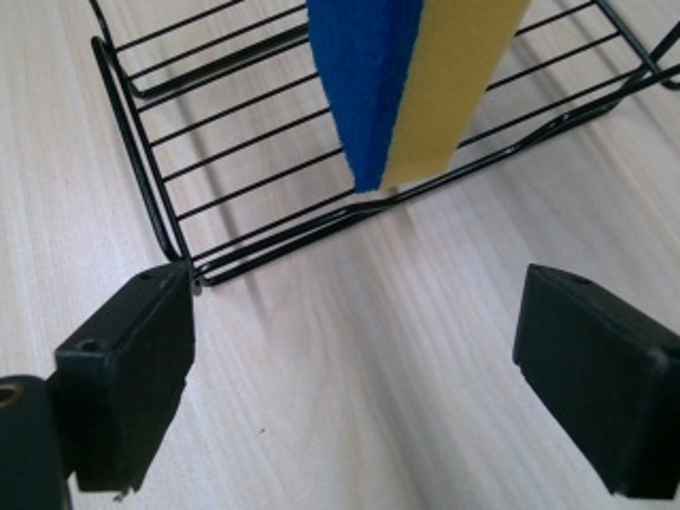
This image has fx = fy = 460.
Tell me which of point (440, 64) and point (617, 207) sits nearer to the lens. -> Point (440, 64)
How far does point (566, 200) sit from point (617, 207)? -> Approximately 2.1cm
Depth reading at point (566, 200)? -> Approximately 20.6cm
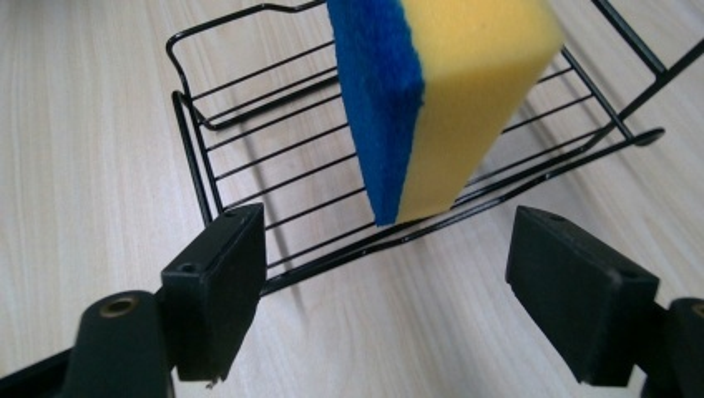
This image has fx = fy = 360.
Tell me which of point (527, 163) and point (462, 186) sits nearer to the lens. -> Point (462, 186)
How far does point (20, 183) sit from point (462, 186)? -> Approximately 28.0cm
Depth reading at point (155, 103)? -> Approximately 24.7cm
